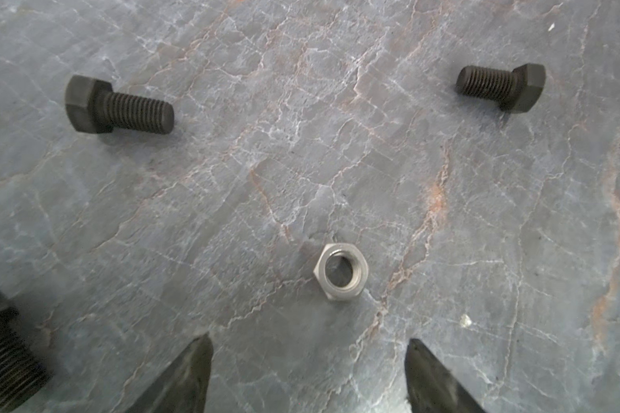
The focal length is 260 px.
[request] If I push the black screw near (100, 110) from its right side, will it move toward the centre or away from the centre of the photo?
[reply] Away from the centre.
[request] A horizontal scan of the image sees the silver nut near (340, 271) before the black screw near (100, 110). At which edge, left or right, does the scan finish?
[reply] Left.
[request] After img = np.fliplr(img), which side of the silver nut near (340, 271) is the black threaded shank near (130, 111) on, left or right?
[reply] Right.
